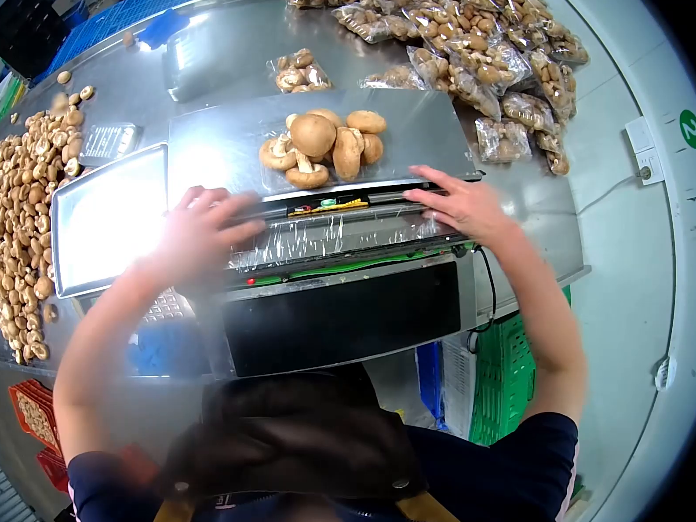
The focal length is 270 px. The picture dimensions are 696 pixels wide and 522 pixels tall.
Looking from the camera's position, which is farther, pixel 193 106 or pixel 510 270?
pixel 193 106

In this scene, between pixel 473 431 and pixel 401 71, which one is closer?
pixel 401 71

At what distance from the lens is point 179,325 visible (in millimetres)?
424

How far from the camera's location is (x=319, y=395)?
366 millimetres

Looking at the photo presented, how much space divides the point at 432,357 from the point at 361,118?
1.07 metres

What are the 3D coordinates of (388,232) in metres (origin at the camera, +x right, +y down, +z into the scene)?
(0.055, -0.039, 0.370)

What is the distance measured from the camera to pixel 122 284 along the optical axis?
0.735 feet

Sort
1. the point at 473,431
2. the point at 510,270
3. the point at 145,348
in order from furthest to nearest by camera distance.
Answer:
the point at 473,431 > the point at 145,348 > the point at 510,270

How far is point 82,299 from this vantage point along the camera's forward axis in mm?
349

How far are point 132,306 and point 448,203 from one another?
0.41 metres

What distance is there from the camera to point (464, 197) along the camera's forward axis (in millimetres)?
326

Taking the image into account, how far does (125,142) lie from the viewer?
42.0 centimetres

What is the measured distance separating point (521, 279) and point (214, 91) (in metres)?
0.72

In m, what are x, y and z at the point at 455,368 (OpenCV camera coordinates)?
(0.442, 0.426, 0.966)

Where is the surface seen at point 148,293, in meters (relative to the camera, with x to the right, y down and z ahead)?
(-0.218, 0.038, 0.238)

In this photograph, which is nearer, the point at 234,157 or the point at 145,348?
the point at 234,157

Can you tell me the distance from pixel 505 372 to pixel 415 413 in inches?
33.90

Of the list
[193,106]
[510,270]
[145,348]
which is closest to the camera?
[510,270]

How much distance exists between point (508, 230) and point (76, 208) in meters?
0.75

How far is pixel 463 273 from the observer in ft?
1.47

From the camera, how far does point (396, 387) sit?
130.5 centimetres

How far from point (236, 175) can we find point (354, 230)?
0.18m

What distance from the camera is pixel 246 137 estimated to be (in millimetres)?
342
